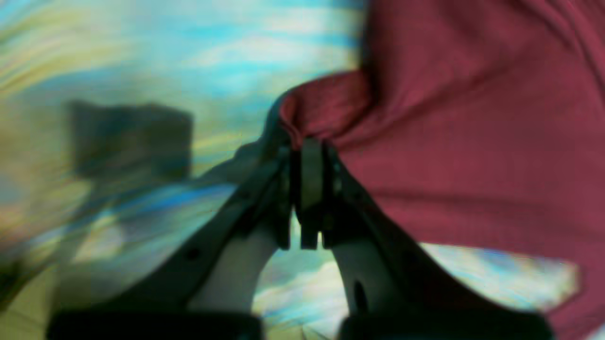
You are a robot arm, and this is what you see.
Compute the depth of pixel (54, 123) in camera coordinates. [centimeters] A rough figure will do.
Pixel (54, 123) appears at a camera distance of 11 cm.
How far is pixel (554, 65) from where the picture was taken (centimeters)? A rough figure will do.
The distance between the lens and pixel (554, 65) is 16 cm.
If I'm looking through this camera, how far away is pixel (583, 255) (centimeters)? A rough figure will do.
The distance between the lens and pixel (583, 255) is 18 cm.
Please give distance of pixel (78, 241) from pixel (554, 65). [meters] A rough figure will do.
Measured in 3D, the distance from pixel (78, 241) to pixel (554, 65) is 0.28 m.
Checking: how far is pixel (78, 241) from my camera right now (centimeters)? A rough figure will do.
Pixel (78, 241) lies at roughly 12 cm from the camera.
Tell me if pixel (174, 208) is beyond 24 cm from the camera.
No
